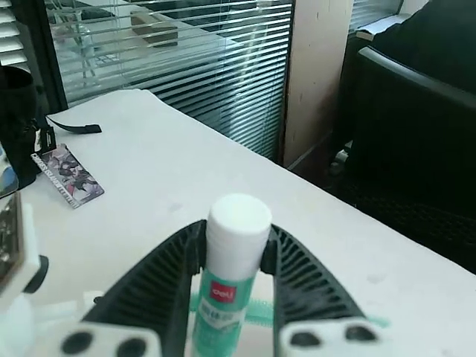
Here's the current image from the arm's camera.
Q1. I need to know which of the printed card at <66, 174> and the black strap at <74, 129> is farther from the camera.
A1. The black strap

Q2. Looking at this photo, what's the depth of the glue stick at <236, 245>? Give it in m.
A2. Around 0.121 m

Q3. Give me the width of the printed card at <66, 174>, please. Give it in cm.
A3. Around 4.3 cm

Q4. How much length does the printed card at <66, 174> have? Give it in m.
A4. Around 0.077 m

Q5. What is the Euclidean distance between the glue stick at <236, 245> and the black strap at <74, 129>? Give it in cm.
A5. Around 49.6 cm

